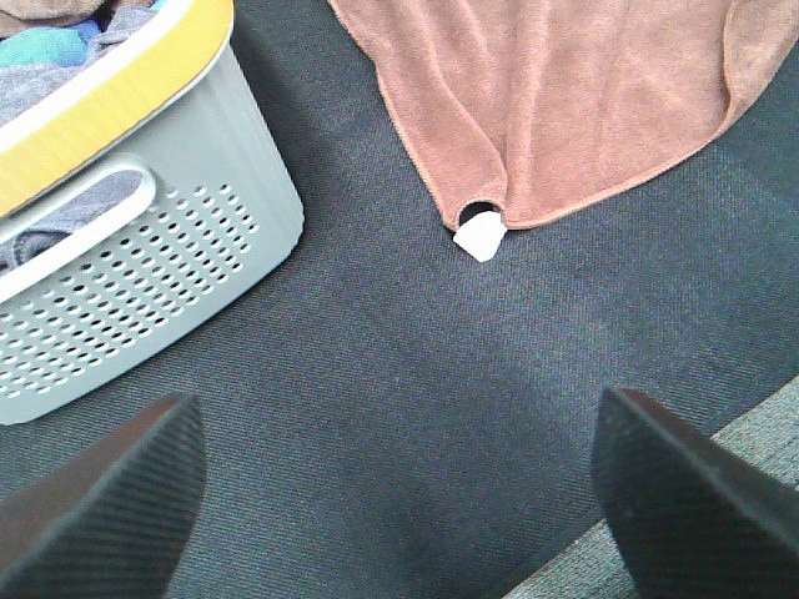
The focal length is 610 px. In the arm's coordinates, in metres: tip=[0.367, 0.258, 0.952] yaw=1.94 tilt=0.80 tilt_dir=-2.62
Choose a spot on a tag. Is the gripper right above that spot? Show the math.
Tag: at (477, 236)
Going straight down, the gripper lands at: (452, 509)
Error right in the image ≈ 0.021 m
Error up in the image ≈ 0.153 m
Image right, in the arm's axes = (cos(yaw), sin(yaw)) = (cos(1.94), sin(1.94)) = (-0.361, 0.933)
Image up, in the arm's axes = (-sin(yaw), cos(yaw)) = (-0.933, -0.361)
Move = error right × image right + error up × image up = 0.021 × (-0.361, 0.933) + 0.153 × (-0.933, -0.361) = (-0.150, -0.036) m
New position = tip + move = (0.367, 0.258) + (-0.150, -0.036) = (0.217, 0.222) m
Length of the move = √((-0.150)² + (-0.036)²) = 0.154 m
Lined up (within 0.02 m)? 0.154 ≥ 0.02, so no
